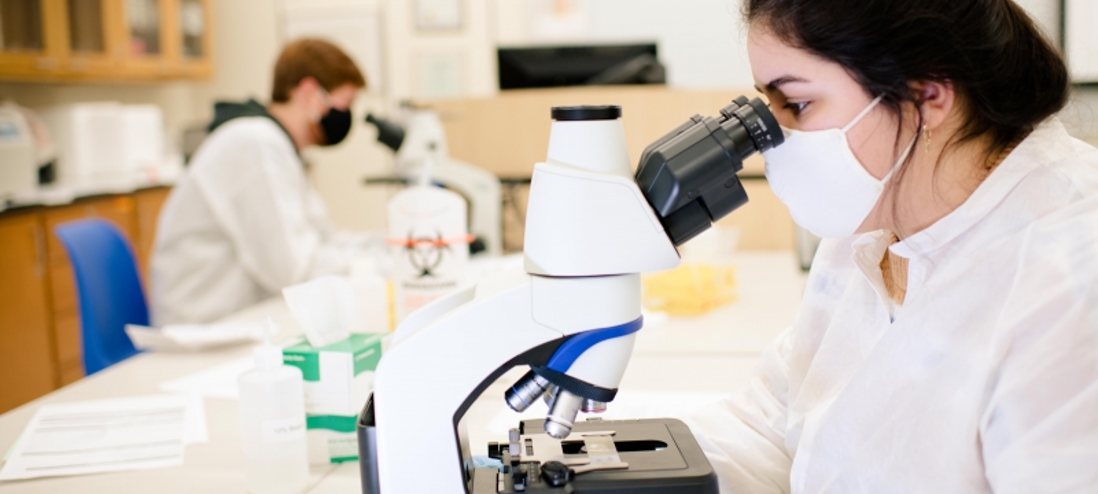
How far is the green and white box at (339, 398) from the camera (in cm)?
98.4
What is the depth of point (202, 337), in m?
1.56
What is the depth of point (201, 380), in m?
1.36
